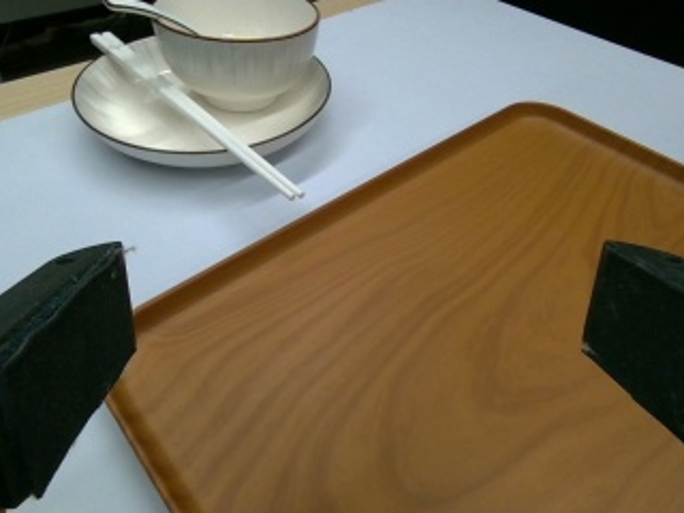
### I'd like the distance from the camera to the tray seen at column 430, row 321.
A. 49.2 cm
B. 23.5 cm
B

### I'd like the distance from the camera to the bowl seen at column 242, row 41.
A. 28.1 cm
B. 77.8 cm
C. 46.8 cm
A

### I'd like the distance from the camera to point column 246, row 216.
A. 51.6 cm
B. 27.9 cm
B

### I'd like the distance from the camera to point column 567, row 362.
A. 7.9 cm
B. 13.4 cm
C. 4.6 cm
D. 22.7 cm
D

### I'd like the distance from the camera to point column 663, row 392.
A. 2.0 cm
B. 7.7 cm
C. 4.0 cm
B

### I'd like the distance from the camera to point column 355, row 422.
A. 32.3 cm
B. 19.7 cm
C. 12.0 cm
B

